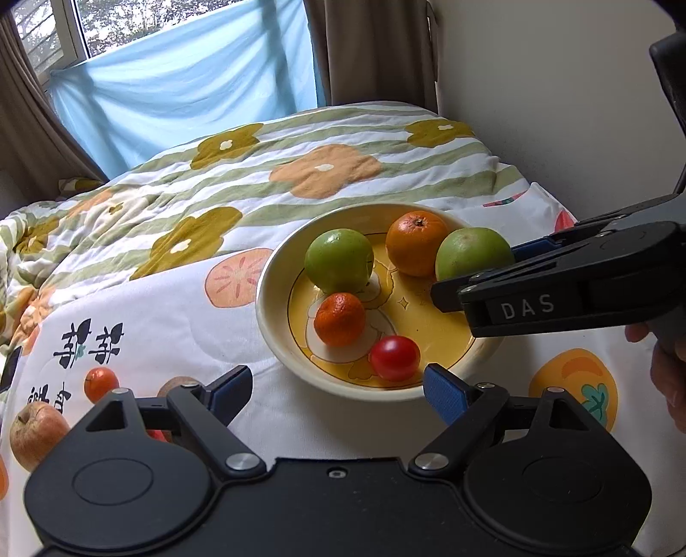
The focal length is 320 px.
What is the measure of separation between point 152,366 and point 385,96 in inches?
56.40

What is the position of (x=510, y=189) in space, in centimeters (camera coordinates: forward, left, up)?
(61.5, -39.1, 24.4)

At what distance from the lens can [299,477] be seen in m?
0.058

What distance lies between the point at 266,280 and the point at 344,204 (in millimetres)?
479

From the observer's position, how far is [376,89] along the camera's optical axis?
1206 mm

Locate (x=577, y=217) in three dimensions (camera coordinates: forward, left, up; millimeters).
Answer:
(689, -672, 225)

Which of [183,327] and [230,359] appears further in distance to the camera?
[183,327]

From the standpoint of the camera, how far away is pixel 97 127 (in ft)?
3.586

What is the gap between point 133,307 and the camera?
309mm

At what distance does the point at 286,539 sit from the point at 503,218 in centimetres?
36.8

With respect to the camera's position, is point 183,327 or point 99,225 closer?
point 183,327

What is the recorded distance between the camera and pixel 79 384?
249 mm

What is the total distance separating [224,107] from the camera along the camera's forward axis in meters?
1.258

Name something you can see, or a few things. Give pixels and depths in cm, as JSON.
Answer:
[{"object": "fruit", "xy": [473, 254], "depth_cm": 16.7}, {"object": "small mandarin", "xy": [339, 319], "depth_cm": 22.1}, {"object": "red tomato", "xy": [395, 357], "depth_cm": 20.3}, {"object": "cream bowl", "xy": [274, 274], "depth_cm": 27.0}, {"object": "green apple", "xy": [338, 259], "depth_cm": 24.4}]

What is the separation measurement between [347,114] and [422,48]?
515mm

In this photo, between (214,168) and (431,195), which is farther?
(214,168)

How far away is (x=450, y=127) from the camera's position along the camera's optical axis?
0.860 metres

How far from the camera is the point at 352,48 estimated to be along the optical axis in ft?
3.404
